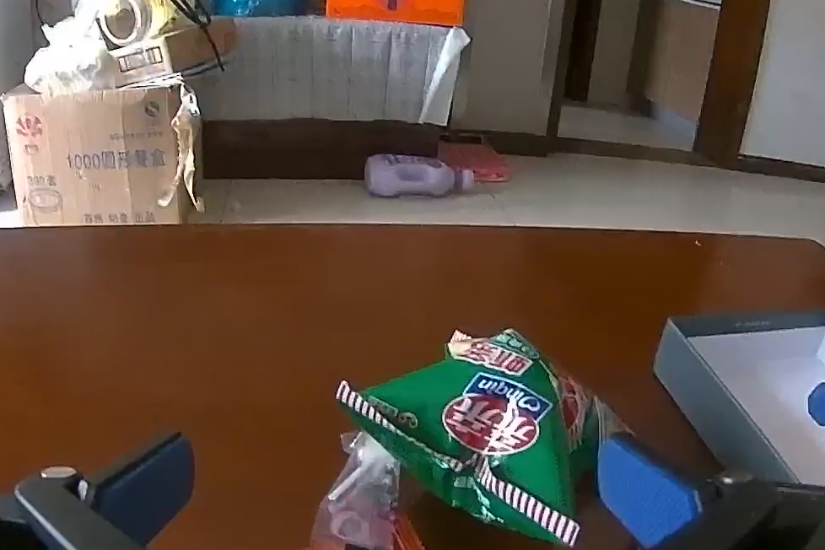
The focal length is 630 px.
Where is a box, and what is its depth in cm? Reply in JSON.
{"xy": [94, 156], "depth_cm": 142.5}
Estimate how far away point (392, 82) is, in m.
1.822
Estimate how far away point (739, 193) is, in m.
2.372
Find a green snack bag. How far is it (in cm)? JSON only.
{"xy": [488, 426], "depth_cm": 25.1}
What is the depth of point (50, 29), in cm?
140.3
